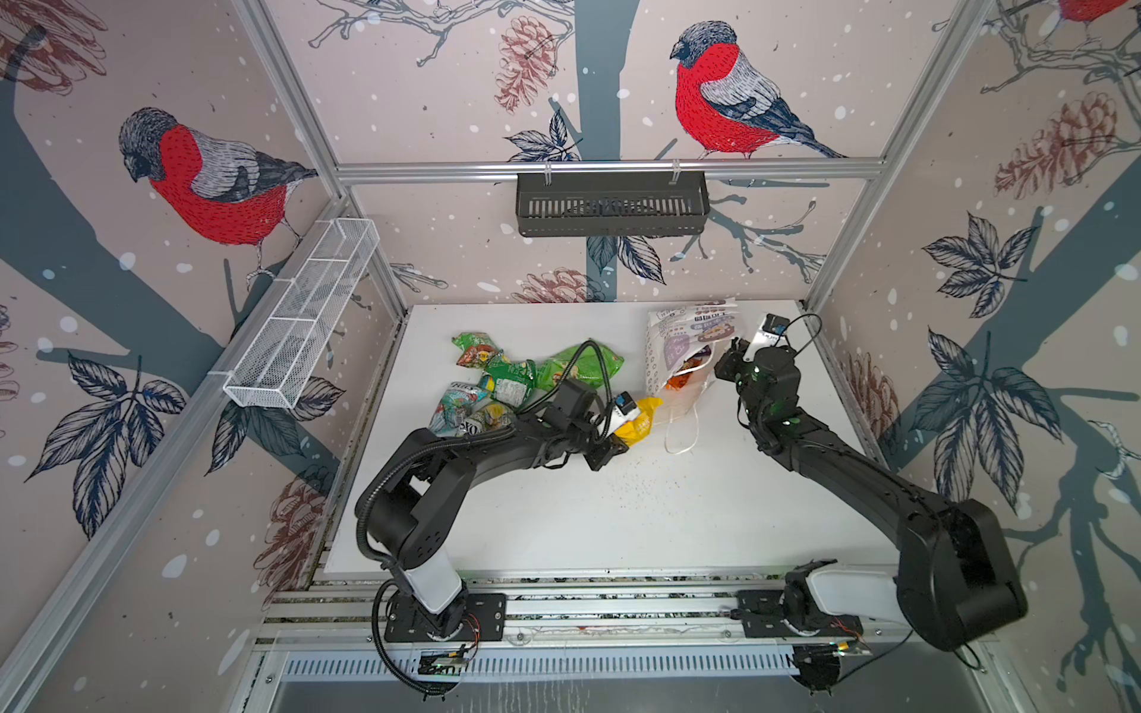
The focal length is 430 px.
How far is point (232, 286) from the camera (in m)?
0.704
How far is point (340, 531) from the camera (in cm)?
84.8
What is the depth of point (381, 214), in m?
1.044
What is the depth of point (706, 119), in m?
0.896
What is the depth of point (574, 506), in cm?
87.1
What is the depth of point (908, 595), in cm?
44.6
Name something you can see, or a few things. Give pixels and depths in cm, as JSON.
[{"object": "green red snack pack", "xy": [477, 349], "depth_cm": 105.6}, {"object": "aluminium frame crossbar", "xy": [344, 172], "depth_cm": 93.4}, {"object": "white wire mesh basket", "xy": [269, 375], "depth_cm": 70.0}]
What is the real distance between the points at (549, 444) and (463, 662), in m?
0.396
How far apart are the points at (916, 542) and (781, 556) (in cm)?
44.8
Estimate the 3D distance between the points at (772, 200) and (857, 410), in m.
0.555
